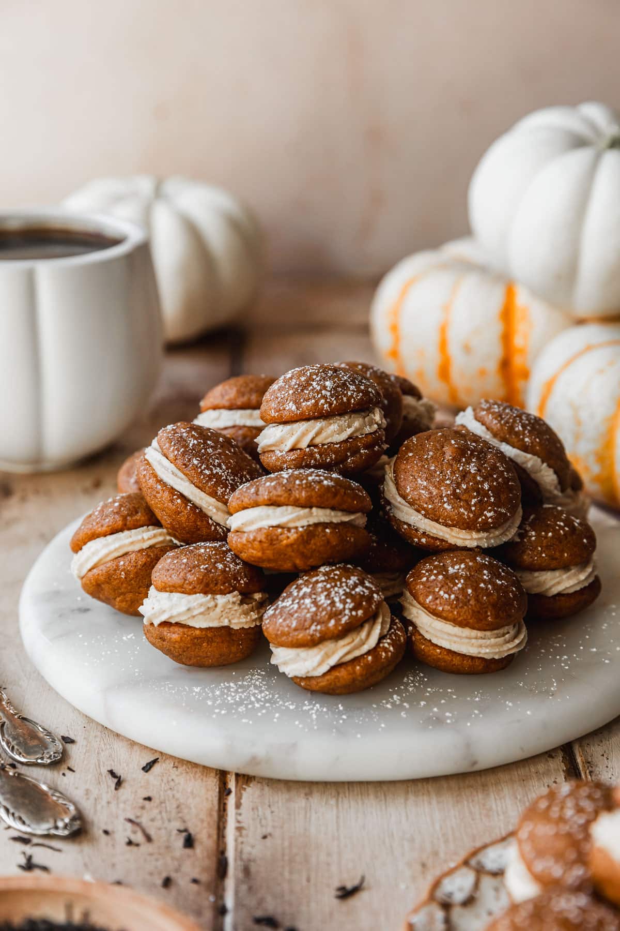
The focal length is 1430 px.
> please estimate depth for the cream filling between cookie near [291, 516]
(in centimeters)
Maybe 49.6 cm.
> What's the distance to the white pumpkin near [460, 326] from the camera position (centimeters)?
Roughly 78.6 cm from the viewpoint.
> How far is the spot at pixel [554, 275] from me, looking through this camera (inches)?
The camera is 28.7 in from the spot at pixel [554, 275].
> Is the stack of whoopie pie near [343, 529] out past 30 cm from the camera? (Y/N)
Y
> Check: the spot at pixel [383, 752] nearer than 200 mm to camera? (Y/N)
N
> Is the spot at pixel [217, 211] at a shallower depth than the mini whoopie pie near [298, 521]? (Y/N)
N
